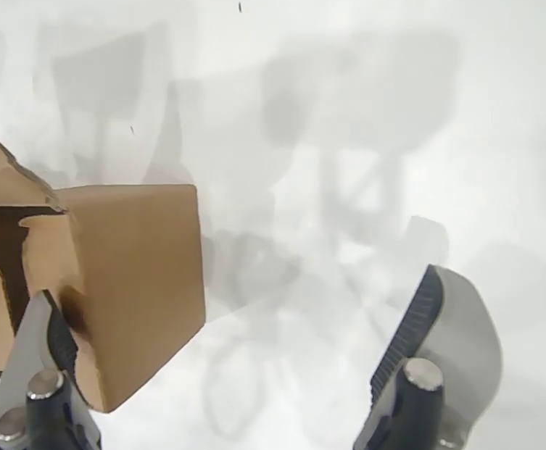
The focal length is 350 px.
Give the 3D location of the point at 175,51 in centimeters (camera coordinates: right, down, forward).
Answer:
(-4.2, -7.8, 16.1)

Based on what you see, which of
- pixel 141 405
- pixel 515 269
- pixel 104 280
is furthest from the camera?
pixel 141 405

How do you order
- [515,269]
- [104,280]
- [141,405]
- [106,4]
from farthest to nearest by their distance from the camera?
[141,405], [106,4], [515,269], [104,280]

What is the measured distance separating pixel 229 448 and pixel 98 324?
0.458 ft

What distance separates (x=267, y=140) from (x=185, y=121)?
41mm

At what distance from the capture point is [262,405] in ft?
0.60

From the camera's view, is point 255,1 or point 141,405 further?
point 141,405

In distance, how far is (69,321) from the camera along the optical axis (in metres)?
0.11

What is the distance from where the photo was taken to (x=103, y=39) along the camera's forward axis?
17.1cm

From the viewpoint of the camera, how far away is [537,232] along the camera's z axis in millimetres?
132

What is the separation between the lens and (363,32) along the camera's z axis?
137 mm

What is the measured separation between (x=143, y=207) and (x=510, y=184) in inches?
5.12

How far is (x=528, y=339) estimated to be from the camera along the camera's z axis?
0.14 m

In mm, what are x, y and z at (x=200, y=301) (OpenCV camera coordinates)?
(-34, 39, 177)

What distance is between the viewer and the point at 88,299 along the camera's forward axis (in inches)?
4.17

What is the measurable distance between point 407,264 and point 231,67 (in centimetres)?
10.9

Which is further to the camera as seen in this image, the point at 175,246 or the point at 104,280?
the point at 175,246

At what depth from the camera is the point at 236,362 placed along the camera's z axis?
18.2 centimetres

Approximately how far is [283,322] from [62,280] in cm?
10.3

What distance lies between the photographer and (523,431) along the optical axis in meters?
0.14

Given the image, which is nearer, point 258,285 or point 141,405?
point 258,285

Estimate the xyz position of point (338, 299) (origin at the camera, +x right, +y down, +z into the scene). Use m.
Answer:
(0.032, 0.033, 0.158)

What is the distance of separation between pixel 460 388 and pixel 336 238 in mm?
86
